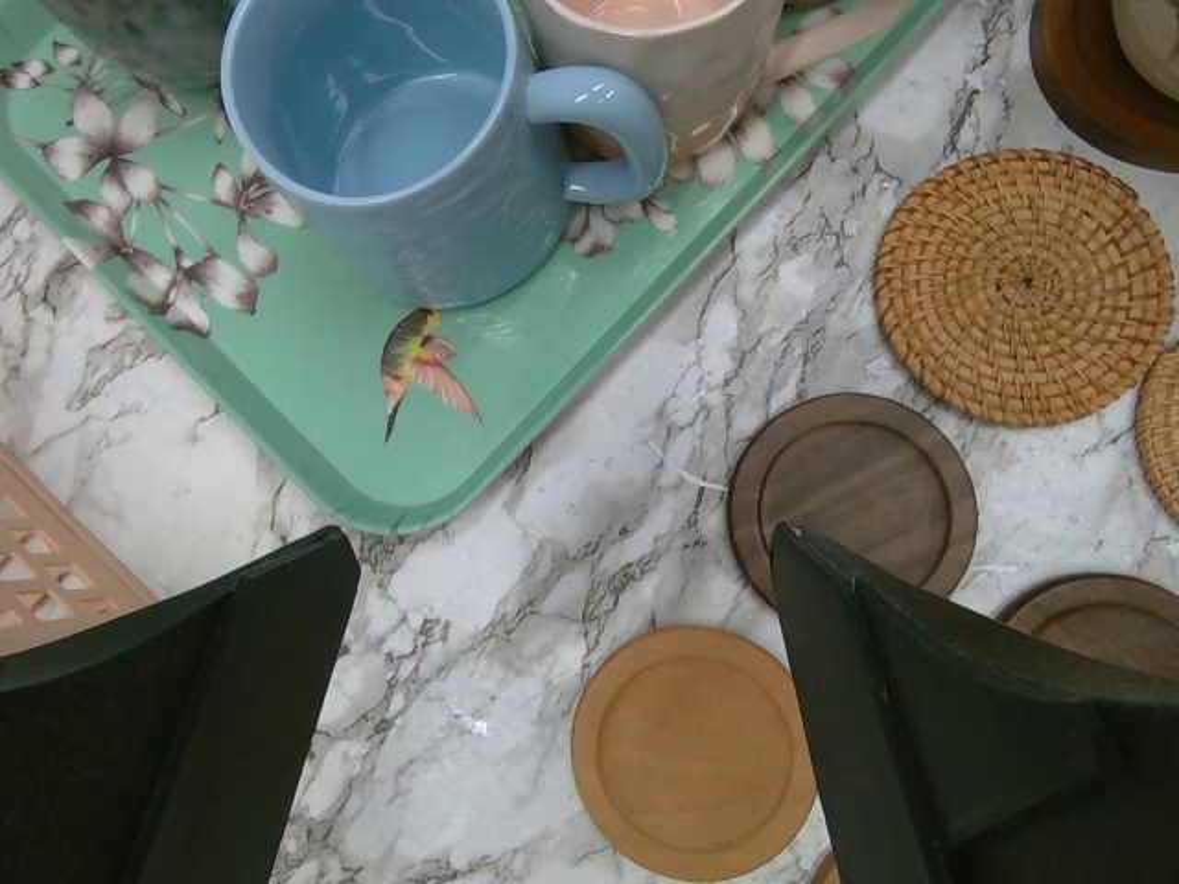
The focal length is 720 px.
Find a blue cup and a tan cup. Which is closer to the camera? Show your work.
Blue cup: at (402, 118), depth ~ 28.9 cm
Tan cup: at (702, 69), depth ~ 21.9 cm
Comparison: 21.9 < 28.9
Closer to the camera: tan cup
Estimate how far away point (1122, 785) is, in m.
0.054
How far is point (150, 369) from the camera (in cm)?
30.5
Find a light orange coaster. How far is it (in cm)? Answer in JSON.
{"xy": [693, 774], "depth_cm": 26.1}
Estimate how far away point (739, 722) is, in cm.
26.2
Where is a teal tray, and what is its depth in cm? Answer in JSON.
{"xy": [129, 164], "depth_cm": 31.2}
